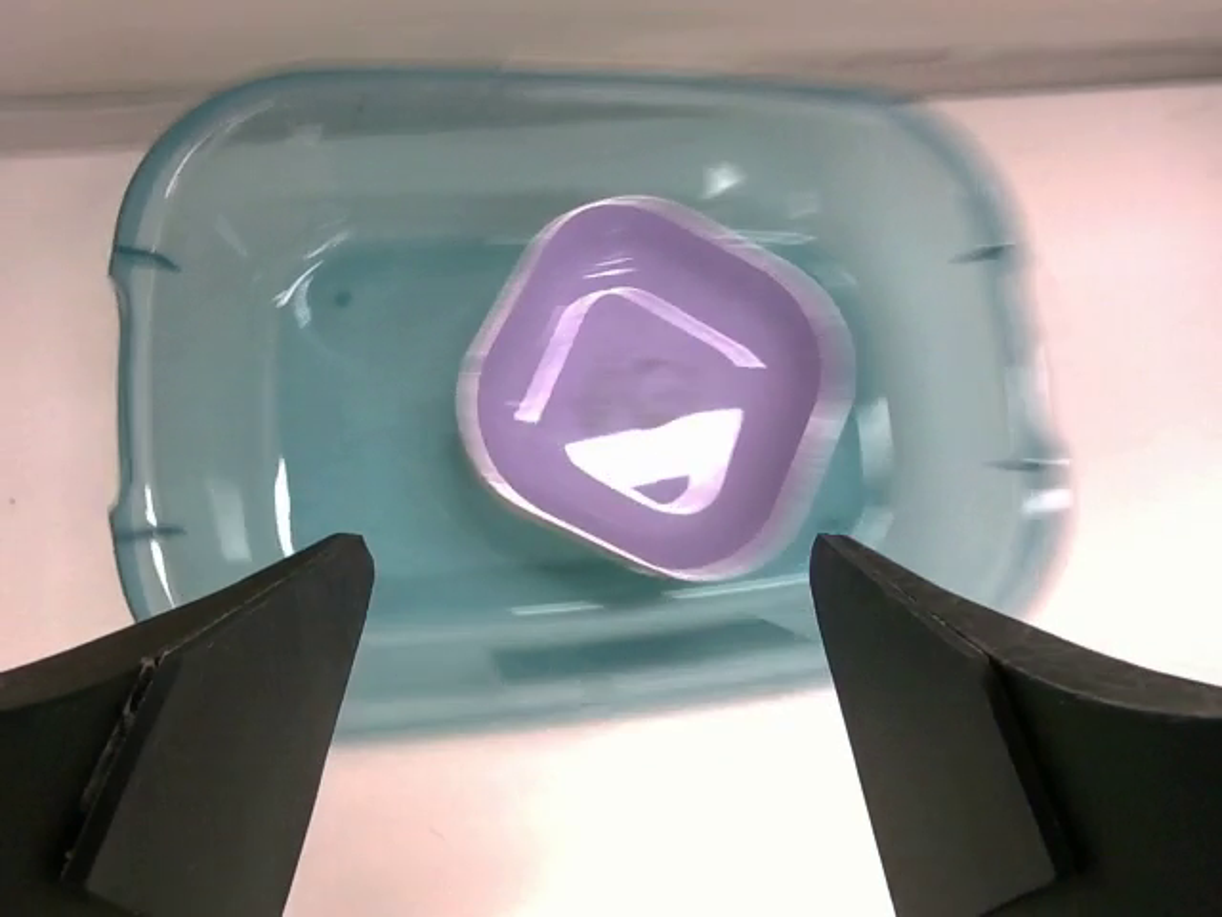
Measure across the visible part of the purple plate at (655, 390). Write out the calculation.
Physical size ~ 14.6 cm
Opposite edges: (584, 537), (735, 235)
Size in the image = sqrt((735 - 584)**2 + (537 - 235)**2) = 338 px
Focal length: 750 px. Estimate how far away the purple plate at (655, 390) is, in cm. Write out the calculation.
Depth = focal length * physical size / size in the image = 750 * 14.6 / 338 = 32.4 cm
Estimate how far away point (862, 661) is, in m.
0.123
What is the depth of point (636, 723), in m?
0.351
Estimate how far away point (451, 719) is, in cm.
33.5
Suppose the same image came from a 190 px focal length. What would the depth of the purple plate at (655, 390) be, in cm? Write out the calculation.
Depth = focal length * physical size / size in the image = 190 * 14.6 / 338 = 8.2 cm
